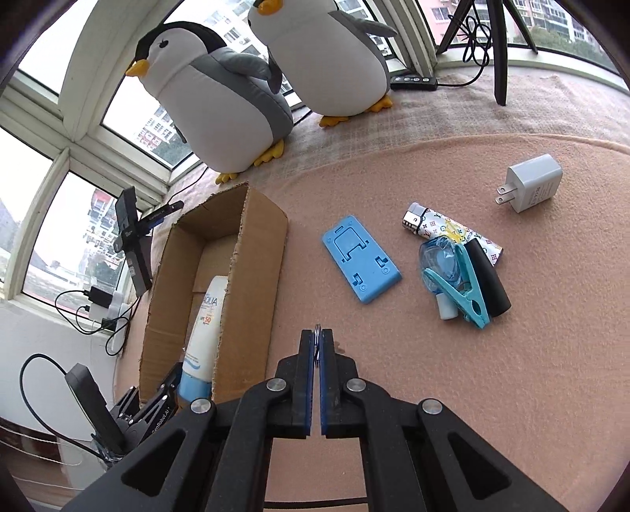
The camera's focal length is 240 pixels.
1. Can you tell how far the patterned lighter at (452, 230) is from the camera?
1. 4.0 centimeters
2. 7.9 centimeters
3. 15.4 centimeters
3
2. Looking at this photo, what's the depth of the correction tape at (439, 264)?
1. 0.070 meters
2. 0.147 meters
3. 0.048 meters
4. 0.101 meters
2
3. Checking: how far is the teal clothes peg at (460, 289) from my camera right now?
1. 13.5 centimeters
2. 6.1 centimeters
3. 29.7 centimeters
1
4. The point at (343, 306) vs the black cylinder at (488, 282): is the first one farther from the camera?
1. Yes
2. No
1
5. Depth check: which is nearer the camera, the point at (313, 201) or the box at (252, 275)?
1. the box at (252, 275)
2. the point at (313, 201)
1
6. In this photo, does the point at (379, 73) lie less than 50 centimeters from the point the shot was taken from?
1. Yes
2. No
1
